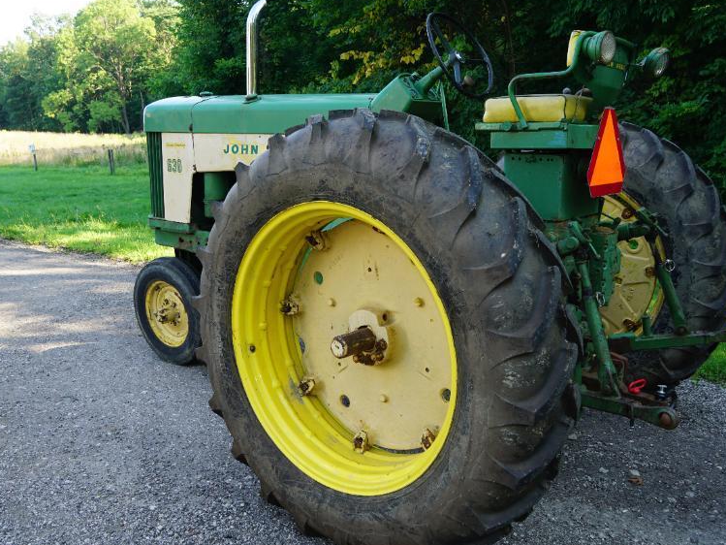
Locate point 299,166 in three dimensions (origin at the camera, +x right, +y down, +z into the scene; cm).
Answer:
(-20, -34, 220)

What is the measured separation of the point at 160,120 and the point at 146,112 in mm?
182

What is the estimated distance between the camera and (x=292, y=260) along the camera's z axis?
8.39 feet

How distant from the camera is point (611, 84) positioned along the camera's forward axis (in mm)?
2680

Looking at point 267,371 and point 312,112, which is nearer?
point 267,371

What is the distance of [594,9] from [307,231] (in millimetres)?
7953

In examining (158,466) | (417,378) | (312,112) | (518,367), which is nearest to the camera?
(518,367)

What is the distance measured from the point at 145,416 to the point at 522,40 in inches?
352

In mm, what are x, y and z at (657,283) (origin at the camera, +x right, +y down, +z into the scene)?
(1426, 54, 3297)

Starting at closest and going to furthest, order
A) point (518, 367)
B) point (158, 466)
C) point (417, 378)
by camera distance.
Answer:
point (518, 367) → point (417, 378) → point (158, 466)

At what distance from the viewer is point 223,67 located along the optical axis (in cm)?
1773

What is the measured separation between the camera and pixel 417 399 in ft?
7.80

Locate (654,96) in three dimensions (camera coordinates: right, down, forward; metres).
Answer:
(3.95, -2.38, 9.16)

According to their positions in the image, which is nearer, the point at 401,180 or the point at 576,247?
the point at 401,180

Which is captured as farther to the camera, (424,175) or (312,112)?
(312,112)

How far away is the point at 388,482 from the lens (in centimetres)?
219

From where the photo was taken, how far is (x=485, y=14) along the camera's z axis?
10.7 m

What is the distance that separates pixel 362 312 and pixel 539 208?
0.84m

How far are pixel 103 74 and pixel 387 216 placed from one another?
72.6 metres

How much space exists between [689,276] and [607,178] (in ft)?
3.27

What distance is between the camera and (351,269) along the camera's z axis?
8.20ft

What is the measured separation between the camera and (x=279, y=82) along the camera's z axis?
16770mm

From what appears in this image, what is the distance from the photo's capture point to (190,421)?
348cm
